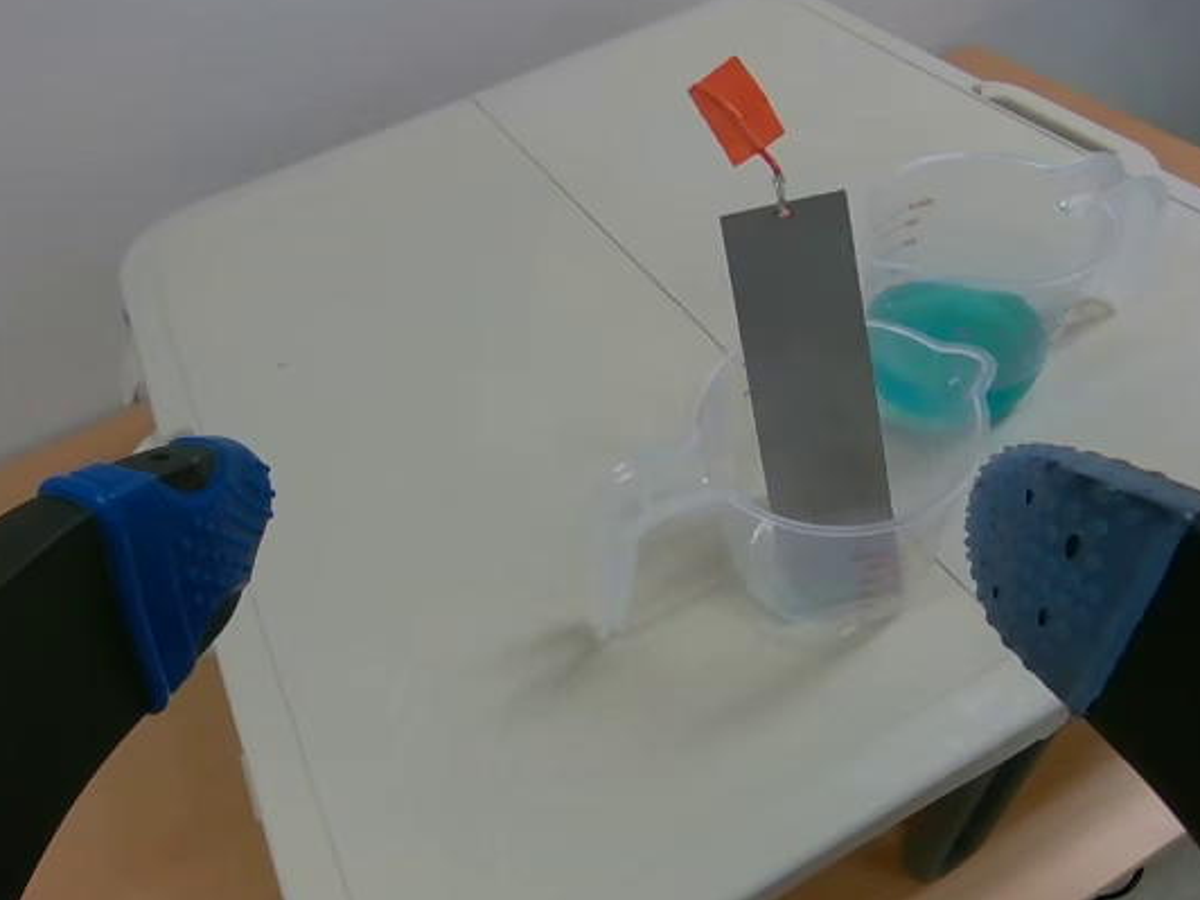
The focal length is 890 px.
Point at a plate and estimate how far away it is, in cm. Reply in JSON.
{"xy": [810, 386], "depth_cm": 31.5}
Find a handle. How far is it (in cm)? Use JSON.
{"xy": [736, 111], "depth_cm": 30.2}
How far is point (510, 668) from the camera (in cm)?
34.3
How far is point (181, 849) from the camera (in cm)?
54.8
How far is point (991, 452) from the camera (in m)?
0.374
